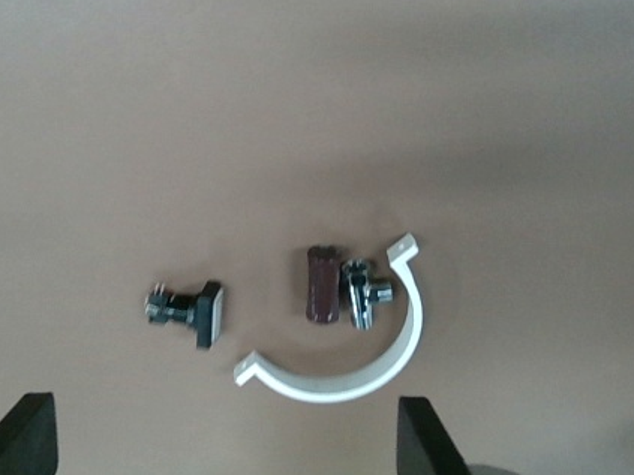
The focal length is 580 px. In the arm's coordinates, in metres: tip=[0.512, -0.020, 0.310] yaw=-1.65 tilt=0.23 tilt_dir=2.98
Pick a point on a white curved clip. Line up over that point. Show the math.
White curved clip: at (322, 390)
Spot straight below the gripper: (255, 162)
Error right in the picture: about 0.056 m
Error up in the picture: about -0.210 m
Picture right, in the arm's axes = (cos(yaw), sin(yaw)) = (cos(-1.65), sin(-1.65)) = (-0.079, -0.997)
Picture up, in the arm's axes = (-sin(yaw), cos(yaw)) = (0.997, -0.079)
Move = error right * picture right + error up * picture up = 0.056 * (-0.079, -0.997) + (-0.210) * (0.997, -0.079) = (-0.214, -0.039) m
Goal = tip + move = (0.512, -0.020) + (-0.214, -0.039) = (0.298, -0.059) m
Distance to move = sqrt((-0.214)^2 + (-0.039)^2) = 0.218 m
Lined up before the move (within 0.02 m)? 0.218 >= 0.02, so no
